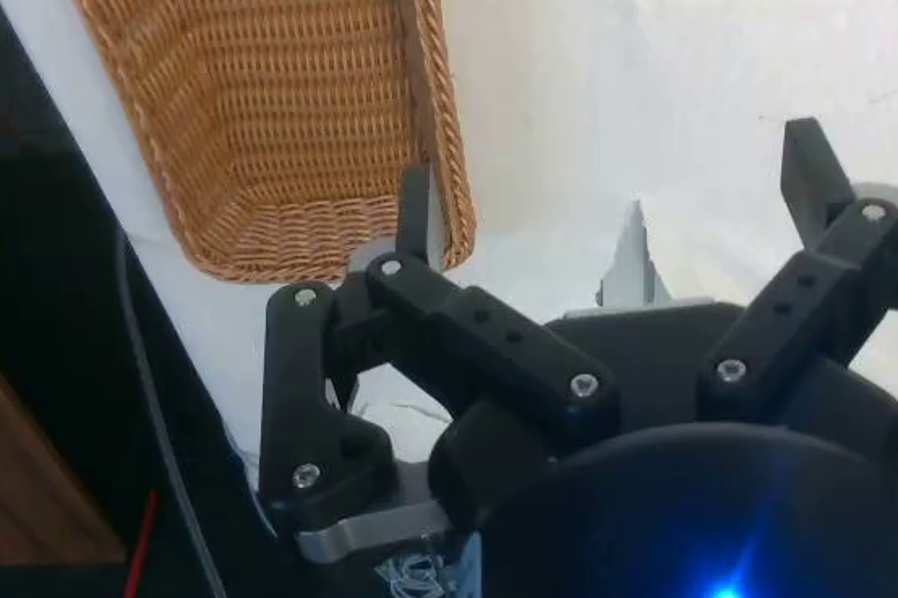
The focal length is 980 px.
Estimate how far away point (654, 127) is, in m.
0.645
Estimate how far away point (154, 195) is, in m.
0.693
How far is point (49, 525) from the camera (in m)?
1.126
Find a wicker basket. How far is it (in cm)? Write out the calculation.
Position in the image: (260, 52)
Edge pixels: (118, 97), (444, 51)
Size in pixels = √((444 - 118)² + (97 - 51)²) = 329 px
Actual size ≈ 18.7 cm
Depth = focal length × actual size / size in pixels = 980 × 18.7 / 329 = 55.7 cm
